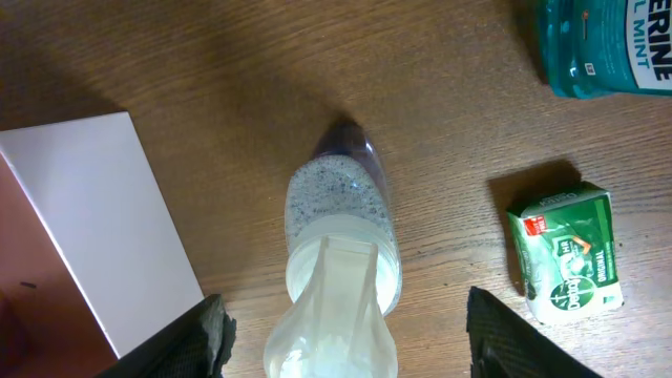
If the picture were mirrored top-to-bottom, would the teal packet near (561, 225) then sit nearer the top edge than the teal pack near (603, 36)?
Yes
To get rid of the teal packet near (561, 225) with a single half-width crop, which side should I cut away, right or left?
Right
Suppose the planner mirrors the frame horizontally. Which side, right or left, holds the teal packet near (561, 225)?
Left
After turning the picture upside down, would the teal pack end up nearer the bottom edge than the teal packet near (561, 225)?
Yes
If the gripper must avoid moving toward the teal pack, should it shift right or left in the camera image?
Left
